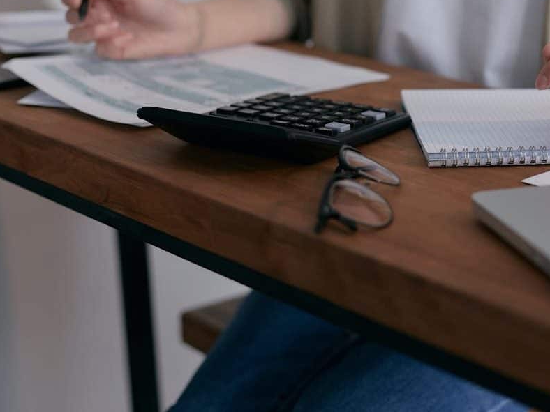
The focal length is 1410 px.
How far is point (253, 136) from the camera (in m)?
0.99
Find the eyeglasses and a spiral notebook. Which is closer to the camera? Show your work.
Eyeglasses: at (356, 193), depth ≈ 93.9 cm
Spiral notebook: at (505, 128), depth ≈ 107.4 cm
Comparison: 93.9 < 107.4
Closer: eyeglasses
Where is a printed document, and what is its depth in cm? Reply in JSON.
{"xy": [181, 79], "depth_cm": 124.0}
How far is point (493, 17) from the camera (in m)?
1.40
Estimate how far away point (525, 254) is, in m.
0.87
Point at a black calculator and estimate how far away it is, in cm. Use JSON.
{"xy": [280, 125], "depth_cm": 102.1}
